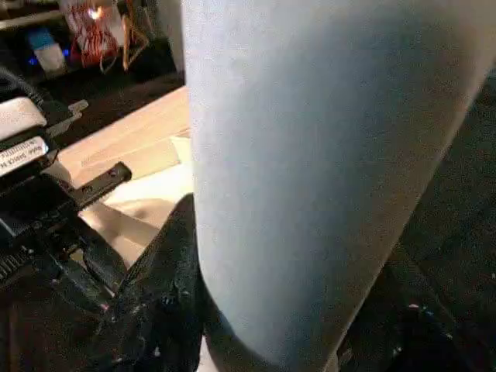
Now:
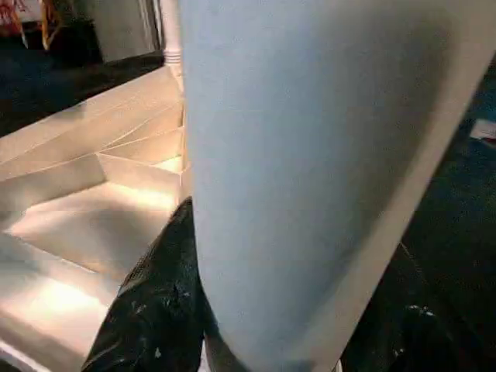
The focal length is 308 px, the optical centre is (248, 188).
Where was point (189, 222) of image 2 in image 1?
on the gripper
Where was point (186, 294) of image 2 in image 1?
on the gripper
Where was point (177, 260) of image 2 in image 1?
on the gripper
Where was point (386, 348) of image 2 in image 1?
on the gripper
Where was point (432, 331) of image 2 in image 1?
on the gripper
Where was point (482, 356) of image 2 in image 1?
on the gripper
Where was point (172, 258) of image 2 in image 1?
on the gripper
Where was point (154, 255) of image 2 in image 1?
on the gripper
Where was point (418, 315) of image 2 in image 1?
on the gripper
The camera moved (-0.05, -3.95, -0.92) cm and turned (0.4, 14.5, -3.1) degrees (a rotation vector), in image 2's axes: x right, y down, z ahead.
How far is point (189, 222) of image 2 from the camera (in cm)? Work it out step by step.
Same point in image 1: it moves with the camera, so can't triangulate
Depth by eye ≈ 7.9 cm
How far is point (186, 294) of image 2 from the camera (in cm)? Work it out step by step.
Same point in image 1: it moves with the camera, so can't triangulate
Depth by eye ≈ 6.4 cm
